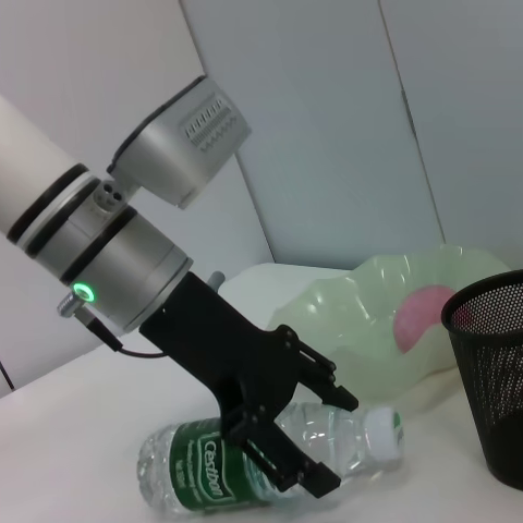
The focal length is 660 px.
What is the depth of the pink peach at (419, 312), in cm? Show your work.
Real span ≈ 6.1 cm
Edge pixels: (394, 336), (448, 287)
Span in the image = sqrt((448 - 394)^2 + (336 - 287)^2) = 73 px
Distance = focal length * real span / span in the image = 660 * 6.1 / 73 = 55.2 cm
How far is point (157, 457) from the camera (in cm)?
44.9
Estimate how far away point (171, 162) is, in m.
0.335
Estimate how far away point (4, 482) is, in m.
0.593
